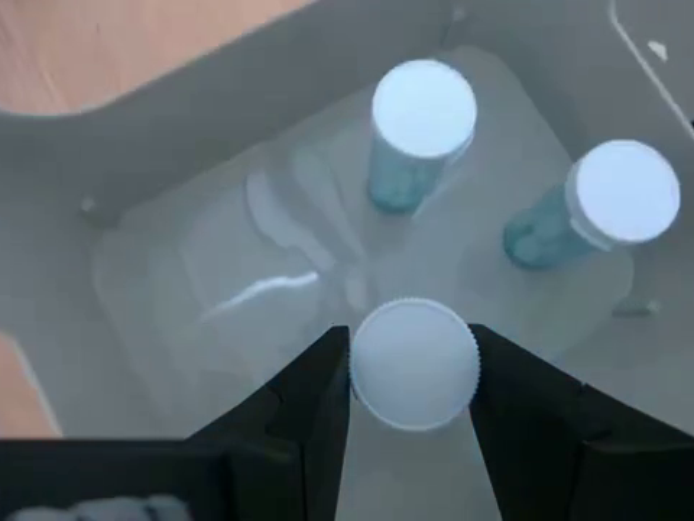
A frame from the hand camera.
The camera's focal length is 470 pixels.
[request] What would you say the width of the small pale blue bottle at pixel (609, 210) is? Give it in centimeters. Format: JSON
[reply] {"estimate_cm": 2.3}
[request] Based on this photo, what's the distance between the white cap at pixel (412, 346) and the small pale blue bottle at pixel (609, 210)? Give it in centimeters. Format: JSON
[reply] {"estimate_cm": 6.1}
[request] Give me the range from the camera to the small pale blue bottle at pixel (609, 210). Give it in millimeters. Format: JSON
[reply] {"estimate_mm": 115}
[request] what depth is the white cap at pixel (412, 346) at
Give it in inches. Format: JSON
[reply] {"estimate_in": 3.9}
